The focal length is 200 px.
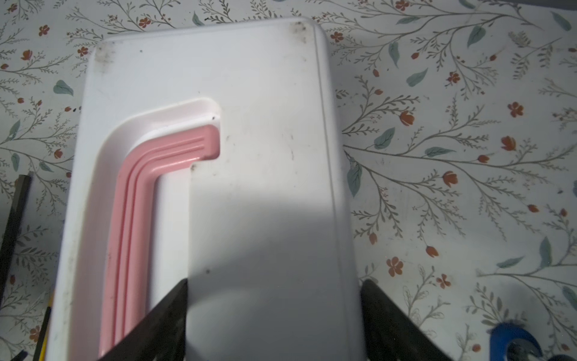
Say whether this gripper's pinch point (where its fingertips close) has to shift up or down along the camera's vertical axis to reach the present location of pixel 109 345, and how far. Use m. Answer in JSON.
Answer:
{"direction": "down", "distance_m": 0.017}

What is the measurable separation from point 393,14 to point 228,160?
299mm

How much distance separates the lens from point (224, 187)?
0.291ft

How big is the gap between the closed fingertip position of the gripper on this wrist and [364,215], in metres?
0.148

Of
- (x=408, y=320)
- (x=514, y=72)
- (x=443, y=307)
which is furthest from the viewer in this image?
(x=514, y=72)

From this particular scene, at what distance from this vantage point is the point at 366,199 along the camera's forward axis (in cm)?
21.3

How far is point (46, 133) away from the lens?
0.827 ft

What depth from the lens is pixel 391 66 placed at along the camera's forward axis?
24.2 cm

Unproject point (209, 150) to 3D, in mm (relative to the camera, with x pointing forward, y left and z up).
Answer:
(99, 34, 12)

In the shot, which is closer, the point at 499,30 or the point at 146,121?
the point at 146,121

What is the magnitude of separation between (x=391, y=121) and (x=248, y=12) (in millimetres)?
227

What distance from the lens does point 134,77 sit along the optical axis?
10.7 centimetres

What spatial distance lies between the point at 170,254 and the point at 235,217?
0.039 meters

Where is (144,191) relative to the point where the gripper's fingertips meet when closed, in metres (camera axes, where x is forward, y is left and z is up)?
(0.007, 0.066, 0.043)

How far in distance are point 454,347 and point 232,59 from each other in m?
0.284

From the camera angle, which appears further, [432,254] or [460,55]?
[460,55]

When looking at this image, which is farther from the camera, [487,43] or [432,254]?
[487,43]

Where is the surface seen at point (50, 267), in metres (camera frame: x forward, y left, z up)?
(0.220, 0.249, -0.094)

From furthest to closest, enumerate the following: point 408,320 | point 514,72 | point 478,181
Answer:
1. point 514,72
2. point 478,181
3. point 408,320

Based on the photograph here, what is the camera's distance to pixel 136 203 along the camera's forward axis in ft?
0.327

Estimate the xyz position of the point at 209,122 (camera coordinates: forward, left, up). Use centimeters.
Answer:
(10.7, 3.6, 2.7)

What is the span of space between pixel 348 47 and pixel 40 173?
401 mm

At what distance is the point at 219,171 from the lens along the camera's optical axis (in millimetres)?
91

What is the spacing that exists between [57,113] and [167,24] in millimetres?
177

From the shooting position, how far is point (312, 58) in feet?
0.323

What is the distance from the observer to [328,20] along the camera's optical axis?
259 mm

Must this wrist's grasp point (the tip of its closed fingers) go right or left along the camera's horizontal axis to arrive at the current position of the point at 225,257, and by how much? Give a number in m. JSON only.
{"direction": "left", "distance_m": 0.020}
